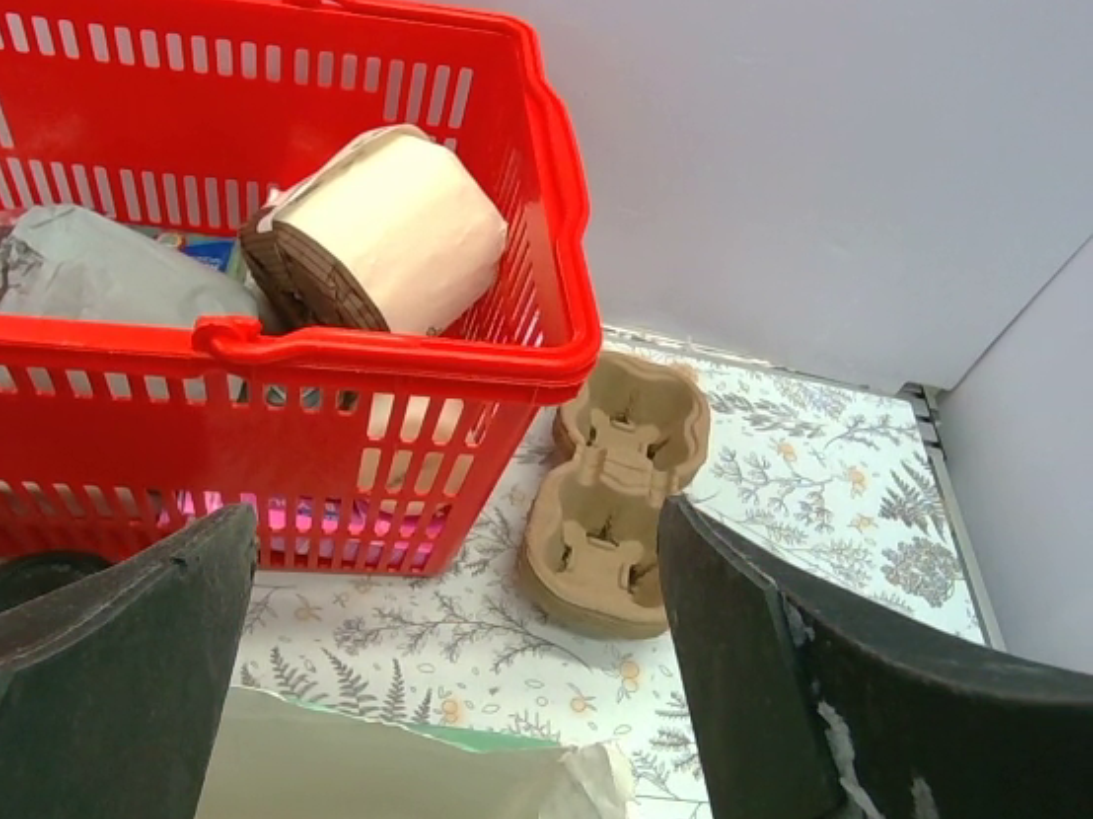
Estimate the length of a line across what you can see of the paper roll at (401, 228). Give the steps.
True size ≈ 13.0 cm
Opposite edges: (288, 316), (470, 176)
Size in the image = sqrt((470 - 288)^2 + (316 - 176)^2) = 230 px
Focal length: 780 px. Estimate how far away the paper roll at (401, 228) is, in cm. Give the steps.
Depth = focal length * true size / size in the image = 780 * 13.0 / 230 = 44.1 cm
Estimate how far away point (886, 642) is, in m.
0.081
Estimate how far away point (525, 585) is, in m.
0.465
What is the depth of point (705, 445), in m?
0.528
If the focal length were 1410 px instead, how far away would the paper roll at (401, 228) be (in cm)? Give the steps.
Depth = focal length * true size / size in the image = 1410 * 13.0 / 230 = 79.7 cm
